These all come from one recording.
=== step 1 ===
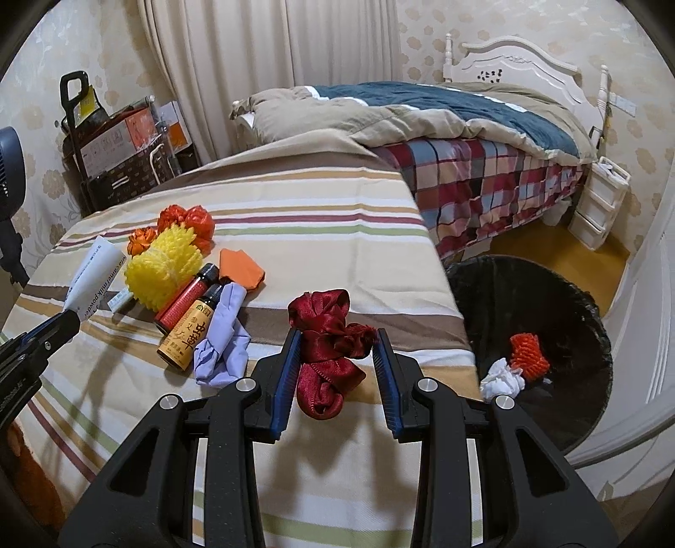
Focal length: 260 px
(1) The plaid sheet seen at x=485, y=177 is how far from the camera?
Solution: I'd say 24.9 in.
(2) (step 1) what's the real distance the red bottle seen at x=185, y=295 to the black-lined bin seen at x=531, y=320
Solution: Around 17.1 in.
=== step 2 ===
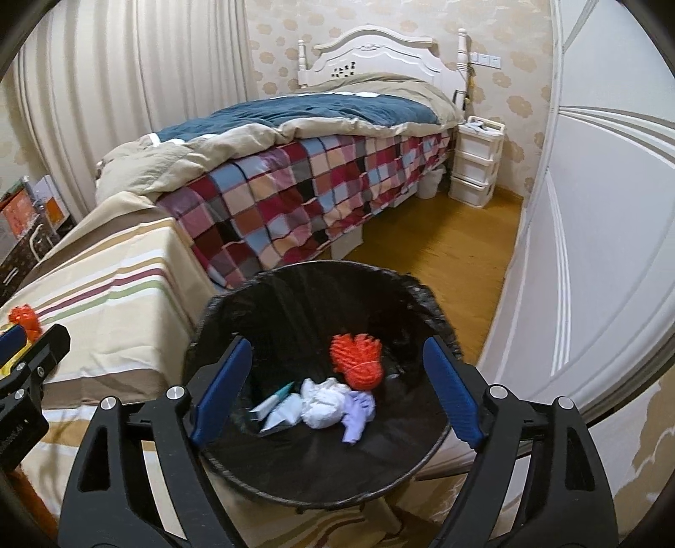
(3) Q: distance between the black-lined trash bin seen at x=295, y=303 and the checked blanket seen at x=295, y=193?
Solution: Estimated: 16.5 in.
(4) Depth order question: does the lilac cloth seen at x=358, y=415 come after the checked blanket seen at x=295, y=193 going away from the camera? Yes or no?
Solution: no
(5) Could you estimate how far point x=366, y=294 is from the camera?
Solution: Roughly 12.6 in.
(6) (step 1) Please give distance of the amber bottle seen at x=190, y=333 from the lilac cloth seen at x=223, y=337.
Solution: 1.1 in
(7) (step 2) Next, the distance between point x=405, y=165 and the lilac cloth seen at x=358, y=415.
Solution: Best guess: 42.2 in.
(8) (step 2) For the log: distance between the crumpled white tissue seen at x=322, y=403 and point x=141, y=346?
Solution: About 8.3 in, straight-line.
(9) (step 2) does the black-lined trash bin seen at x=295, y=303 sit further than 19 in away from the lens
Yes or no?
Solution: no
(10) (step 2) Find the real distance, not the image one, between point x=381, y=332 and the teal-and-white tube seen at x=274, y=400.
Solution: Best guess: 6.3 in.
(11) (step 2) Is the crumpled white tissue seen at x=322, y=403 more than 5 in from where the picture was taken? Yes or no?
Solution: yes
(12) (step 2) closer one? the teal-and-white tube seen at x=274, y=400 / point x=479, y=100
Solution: The teal-and-white tube seen at x=274, y=400 is the nearer one.
